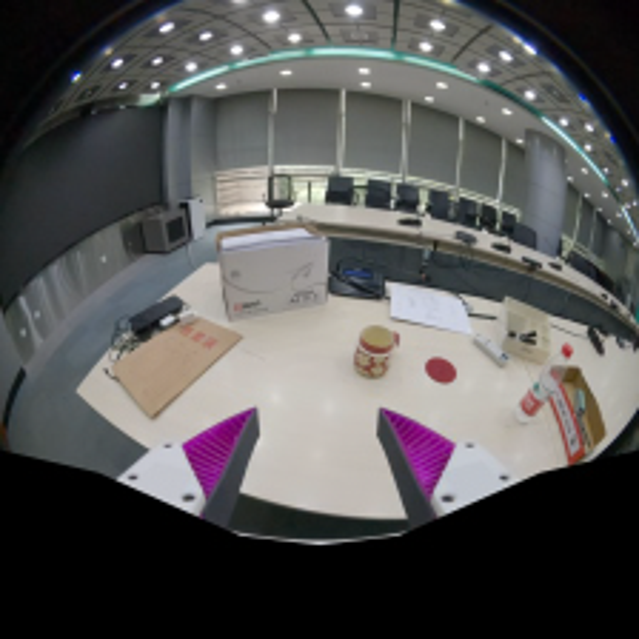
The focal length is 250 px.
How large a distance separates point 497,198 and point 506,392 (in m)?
6.169

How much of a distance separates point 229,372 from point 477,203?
5998 mm

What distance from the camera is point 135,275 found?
2764 mm

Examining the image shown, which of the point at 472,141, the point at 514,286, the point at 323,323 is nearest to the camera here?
the point at 323,323

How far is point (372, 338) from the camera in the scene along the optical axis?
21.17 inches

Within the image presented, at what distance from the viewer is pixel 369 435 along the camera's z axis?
0.435m

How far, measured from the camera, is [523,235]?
251.0 cm

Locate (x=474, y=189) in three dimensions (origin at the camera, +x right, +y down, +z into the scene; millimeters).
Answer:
(3533, -2949, 4310)

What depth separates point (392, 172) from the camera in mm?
4361

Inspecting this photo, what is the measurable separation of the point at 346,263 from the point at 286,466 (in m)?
2.038

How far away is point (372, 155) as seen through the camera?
4.179m

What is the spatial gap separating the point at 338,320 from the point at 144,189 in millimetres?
4138

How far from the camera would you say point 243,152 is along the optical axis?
4.062 m

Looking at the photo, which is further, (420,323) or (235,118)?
(235,118)

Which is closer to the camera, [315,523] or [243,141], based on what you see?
[315,523]

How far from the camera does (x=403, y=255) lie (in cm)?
222.4

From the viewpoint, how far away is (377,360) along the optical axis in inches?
20.67

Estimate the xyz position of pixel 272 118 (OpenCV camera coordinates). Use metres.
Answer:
(-0.972, -3.996, 3.684)

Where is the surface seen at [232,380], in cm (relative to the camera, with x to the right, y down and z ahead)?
(-20.1, 14.2, 52.9)

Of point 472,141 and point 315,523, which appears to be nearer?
point 315,523

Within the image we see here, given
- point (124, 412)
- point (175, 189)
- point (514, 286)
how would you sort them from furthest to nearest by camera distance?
1. point (175, 189)
2. point (514, 286)
3. point (124, 412)

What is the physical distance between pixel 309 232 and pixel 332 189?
4.034 meters

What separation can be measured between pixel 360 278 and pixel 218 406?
0.645 m
